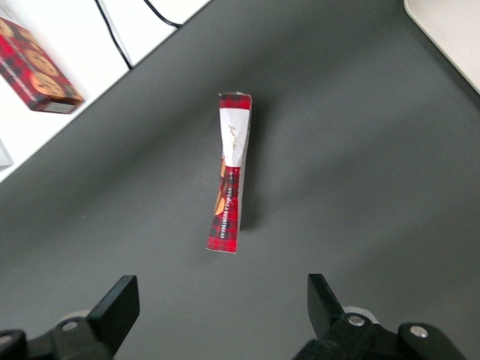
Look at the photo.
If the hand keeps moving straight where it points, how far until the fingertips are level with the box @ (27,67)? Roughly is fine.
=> 29 cm
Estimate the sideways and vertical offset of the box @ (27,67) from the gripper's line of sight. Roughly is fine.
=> 29 cm to the left, 17 cm up
